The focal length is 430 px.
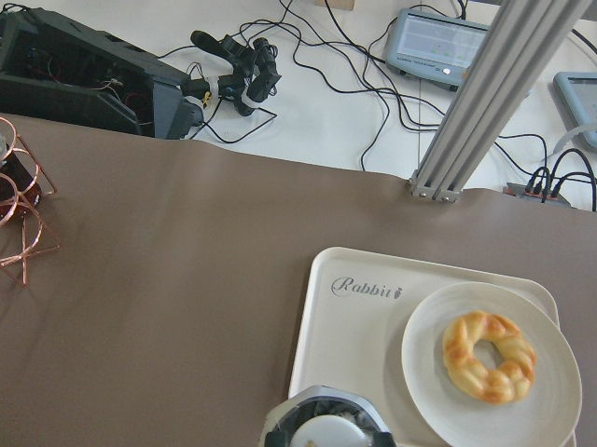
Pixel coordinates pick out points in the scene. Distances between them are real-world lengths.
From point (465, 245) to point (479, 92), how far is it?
0.210 m

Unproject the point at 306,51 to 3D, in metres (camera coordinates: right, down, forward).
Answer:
(0.016, -0.378, 0.939)

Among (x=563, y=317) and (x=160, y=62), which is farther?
(x=160, y=62)

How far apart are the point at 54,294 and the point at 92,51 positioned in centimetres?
37.1

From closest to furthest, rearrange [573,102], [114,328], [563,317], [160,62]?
[114,328], [563,317], [160,62], [573,102]

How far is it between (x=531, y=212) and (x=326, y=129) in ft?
1.257

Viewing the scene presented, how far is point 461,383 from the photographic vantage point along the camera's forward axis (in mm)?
464

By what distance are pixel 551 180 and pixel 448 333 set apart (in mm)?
399

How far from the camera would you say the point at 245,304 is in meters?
0.519

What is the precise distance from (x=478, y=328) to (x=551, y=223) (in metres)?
0.226

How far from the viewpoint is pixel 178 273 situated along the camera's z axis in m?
0.533

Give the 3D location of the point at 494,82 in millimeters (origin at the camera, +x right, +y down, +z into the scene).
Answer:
(201, -148, 446)

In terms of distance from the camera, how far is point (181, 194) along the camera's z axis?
1.947 ft

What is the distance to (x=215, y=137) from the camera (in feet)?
2.600

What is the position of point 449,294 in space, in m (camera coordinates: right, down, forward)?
(0.181, 0.083, 0.523)

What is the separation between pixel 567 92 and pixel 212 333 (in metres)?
0.856

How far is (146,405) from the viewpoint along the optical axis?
45.3cm

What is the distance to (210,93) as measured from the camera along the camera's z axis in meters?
0.825

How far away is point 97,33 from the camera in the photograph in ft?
2.356

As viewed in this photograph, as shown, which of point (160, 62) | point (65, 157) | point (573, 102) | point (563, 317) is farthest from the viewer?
point (573, 102)

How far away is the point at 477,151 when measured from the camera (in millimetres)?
530

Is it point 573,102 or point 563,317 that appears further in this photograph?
point 573,102

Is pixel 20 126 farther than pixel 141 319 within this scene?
Yes
